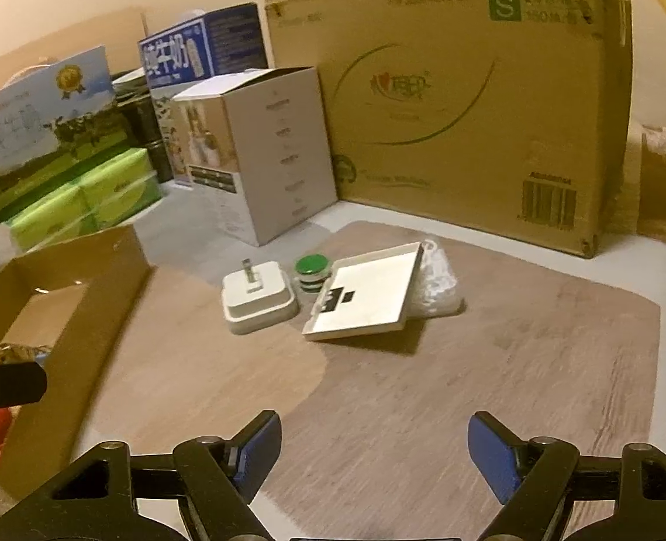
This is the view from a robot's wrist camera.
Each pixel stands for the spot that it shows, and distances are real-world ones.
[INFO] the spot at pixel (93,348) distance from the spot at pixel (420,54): 16.1 in
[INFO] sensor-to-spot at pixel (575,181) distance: 13.6 in
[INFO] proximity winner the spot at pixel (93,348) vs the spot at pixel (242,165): the spot at pixel (93,348)
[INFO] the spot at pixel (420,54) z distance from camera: 15.0 in
